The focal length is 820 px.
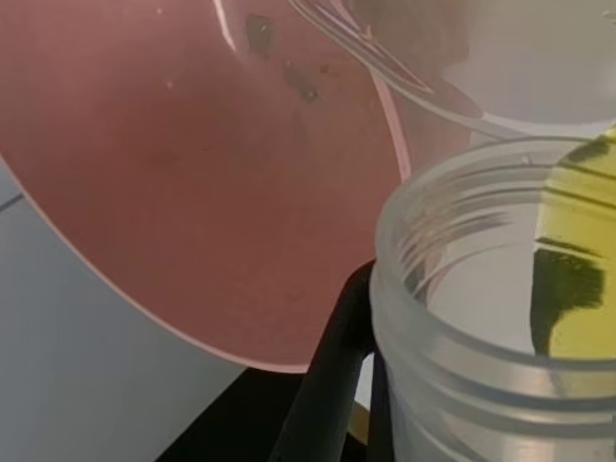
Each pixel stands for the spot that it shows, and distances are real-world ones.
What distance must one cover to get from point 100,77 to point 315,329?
103mm

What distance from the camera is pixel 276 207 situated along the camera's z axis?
266mm

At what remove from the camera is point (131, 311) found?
57.2cm

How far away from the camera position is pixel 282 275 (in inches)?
9.86

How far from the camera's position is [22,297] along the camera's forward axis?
459 mm

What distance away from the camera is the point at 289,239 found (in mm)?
259

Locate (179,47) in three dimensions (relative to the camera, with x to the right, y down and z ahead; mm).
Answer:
(-38, -56, 267)

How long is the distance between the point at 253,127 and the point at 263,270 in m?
0.049

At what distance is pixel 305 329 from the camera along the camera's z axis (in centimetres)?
23.0

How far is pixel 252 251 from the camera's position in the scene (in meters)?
0.260

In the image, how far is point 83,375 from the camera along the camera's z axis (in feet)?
1.857

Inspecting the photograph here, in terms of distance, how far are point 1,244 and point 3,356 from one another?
0.084m

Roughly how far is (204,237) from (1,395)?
0.934 feet

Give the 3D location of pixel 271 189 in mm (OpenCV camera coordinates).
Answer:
(-10, -13, 269)
